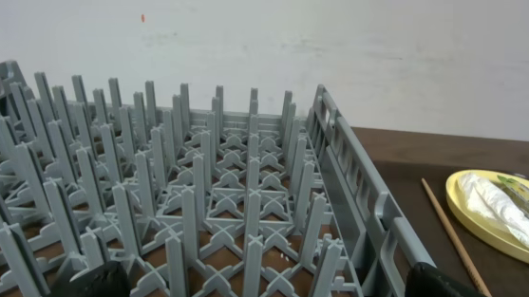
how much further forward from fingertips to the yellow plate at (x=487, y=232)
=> The yellow plate at (x=487, y=232): 0.210 m.
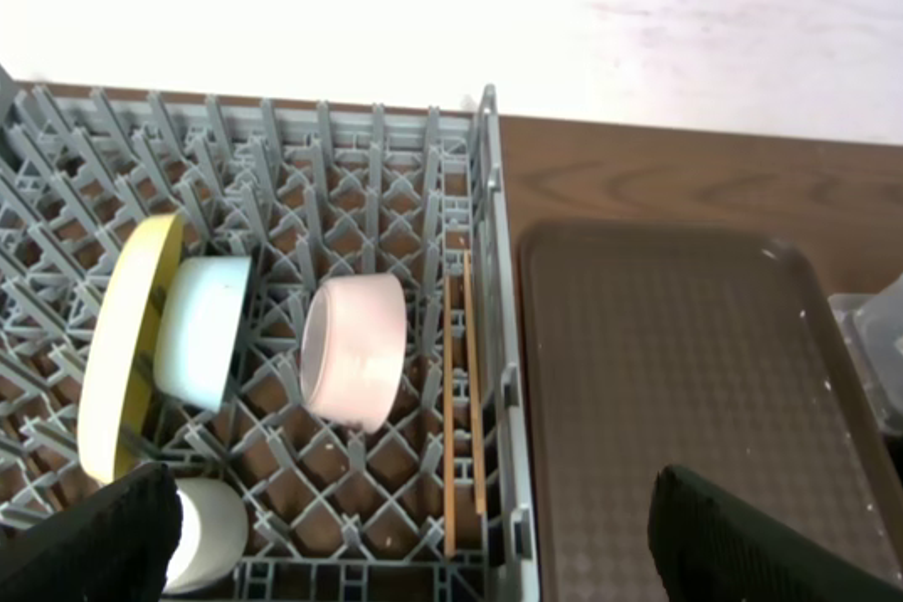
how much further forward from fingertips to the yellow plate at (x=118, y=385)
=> The yellow plate at (x=118, y=385): 0.169 m.
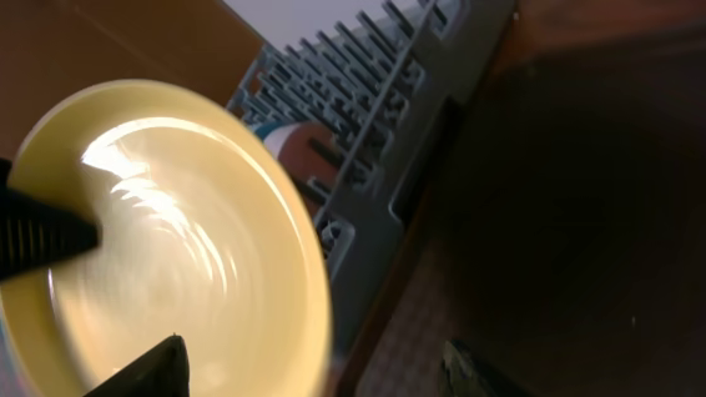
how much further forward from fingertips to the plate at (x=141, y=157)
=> The plate at (x=141, y=157): 0.126 m.
